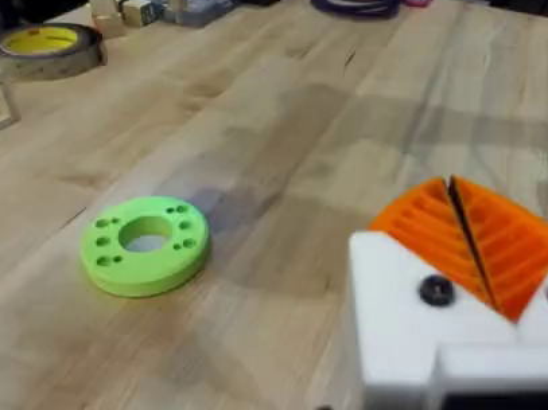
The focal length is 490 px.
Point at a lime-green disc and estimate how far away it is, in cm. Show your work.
Position in the image: (135, 274)
Edges: (81, 246), (208, 246)
Size in the image = 208 - 81 = 127 px
Actual size ≈ 8.7 cm
Distance from the camera = focal length × actual size / size in the image = 490 × 8.7 / 127 = 33.6 cm
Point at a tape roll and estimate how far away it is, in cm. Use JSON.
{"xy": [47, 51], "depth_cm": 58.2}
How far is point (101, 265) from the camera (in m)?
0.34
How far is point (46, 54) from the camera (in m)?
0.55
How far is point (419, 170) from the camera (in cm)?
47.9
